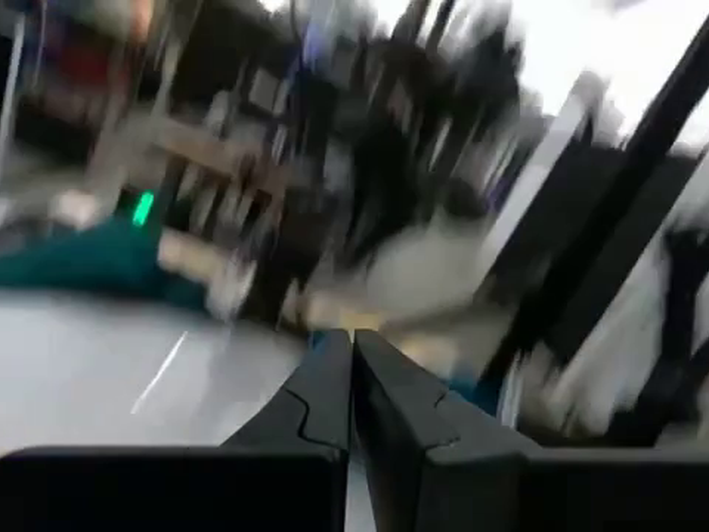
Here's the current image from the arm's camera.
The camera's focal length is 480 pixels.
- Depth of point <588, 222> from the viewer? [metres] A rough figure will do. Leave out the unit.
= 0.65
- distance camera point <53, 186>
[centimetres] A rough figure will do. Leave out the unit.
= 287
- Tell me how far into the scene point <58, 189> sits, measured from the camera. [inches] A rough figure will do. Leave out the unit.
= 113
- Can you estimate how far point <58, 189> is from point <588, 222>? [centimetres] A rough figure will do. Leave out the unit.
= 315
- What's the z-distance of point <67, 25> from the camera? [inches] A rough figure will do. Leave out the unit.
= 147
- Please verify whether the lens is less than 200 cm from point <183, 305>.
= Yes
